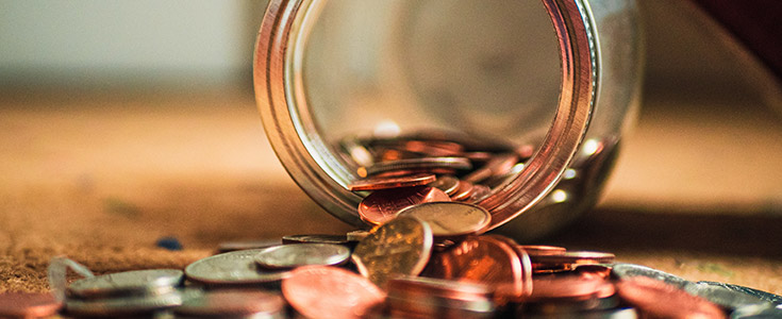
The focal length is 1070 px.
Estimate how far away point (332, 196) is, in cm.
25.4
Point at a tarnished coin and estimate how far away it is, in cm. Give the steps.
Position in the image: (128, 283)
Edges: (67, 289), (183, 278)
Apparent size = sqrt((183 - 67)**2 + (289 - 278)**2) = 117 px
Actual size ~ 2.3 cm
Distance from the camera = focal length * actual size / apparent size = 1070 * 2.3 / 117 = 21.0 cm
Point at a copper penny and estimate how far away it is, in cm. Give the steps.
Position in the image: (485, 264)
Edges: (432, 257), (531, 271)
Apparent size = sqrt((531 - 432)**2 + (271 - 257)**2) = 100 px
Actual size ~ 2.0 cm
Distance from the camera = focal length * actual size / apparent size = 1070 * 2.0 / 100 = 21.4 cm
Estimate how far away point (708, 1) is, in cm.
25.5
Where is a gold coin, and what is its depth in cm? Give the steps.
Position in the image: (394, 250)
Edges: (359, 268), (431, 231)
Apparent size = sqrt((431 - 359)**2 + (268 - 231)**2) = 81 px
Actual size ~ 1.7 cm
Distance from the camera = focal length * actual size / apparent size = 1070 * 1.7 / 81 = 22.5 cm
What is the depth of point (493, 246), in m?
0.213
